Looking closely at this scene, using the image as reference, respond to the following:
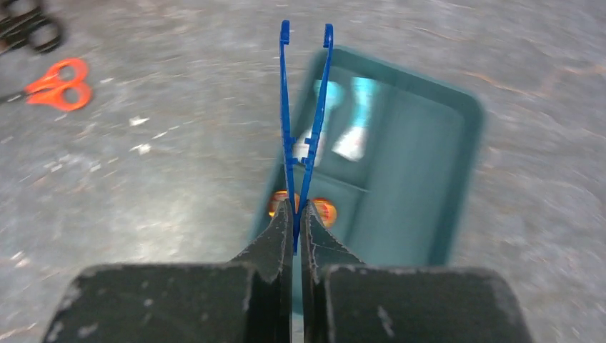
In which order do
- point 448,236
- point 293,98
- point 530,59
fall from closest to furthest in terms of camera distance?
1. point 448,236
2. point 293,98
3. point 530,59

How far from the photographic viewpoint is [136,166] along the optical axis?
0.259 metres

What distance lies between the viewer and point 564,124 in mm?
288

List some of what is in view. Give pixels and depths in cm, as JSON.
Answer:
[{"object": "teal tray", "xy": [421, 164], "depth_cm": 27.4}]

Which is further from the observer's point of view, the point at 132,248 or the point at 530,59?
the point at 530,59

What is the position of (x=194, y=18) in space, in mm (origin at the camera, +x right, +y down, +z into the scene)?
(-97, -139, 278)

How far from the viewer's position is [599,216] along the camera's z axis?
10.99 inches

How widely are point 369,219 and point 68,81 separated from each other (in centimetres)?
28.5

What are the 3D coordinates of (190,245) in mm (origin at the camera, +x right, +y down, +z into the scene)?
(-91, 60, 254)

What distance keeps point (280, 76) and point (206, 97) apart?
0.068 meters

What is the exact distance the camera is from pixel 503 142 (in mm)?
282

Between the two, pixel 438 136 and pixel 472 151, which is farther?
pixel 438 136

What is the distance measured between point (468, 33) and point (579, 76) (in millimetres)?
115

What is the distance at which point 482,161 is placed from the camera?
10.94 inches

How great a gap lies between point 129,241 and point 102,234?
0.023 metres

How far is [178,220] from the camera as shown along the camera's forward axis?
0.840 ft

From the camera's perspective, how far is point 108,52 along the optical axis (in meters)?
0.269

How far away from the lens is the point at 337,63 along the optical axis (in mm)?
272
